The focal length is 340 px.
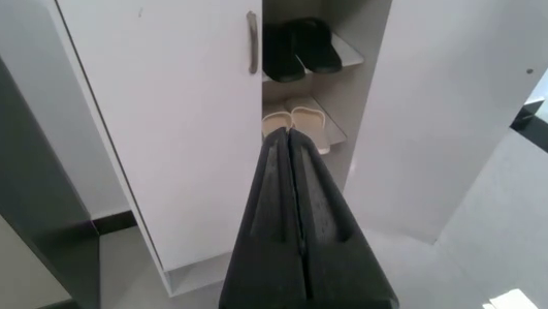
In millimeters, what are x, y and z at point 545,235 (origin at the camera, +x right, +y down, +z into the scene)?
(804, 239, 1026)

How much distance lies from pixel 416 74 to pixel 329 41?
0.609ft

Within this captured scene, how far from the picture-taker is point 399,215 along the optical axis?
34.97 inches

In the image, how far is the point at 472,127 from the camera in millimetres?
719

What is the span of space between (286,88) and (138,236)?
0.600 metres

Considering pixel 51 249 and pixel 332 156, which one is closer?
pixel 51 249

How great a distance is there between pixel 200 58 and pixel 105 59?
0.397 feet

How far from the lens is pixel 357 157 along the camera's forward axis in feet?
2.388

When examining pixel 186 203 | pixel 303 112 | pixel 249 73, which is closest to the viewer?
pixel 249 73

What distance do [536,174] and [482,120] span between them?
70.6cm

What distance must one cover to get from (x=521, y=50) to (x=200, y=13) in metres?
0.553

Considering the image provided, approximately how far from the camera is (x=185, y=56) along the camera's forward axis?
453 mm

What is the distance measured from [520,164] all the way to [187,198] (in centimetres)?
120.3

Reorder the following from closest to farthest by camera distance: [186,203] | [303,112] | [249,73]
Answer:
[249,73]
[186,203]
[303,112]

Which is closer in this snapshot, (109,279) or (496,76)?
(496,76)

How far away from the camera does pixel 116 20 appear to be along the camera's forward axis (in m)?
0.394

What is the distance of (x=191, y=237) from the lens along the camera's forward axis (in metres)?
0.707

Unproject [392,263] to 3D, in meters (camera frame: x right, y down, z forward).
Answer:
(0.324, 0.297, 0.935)

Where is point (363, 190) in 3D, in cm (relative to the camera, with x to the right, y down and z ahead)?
(20.8, 8.4, 79.6)

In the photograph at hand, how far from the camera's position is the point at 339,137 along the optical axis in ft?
2.521

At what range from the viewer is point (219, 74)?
0.489 m

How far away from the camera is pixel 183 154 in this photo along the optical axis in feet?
1.823

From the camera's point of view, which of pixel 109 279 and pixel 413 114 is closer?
pixel 413 114
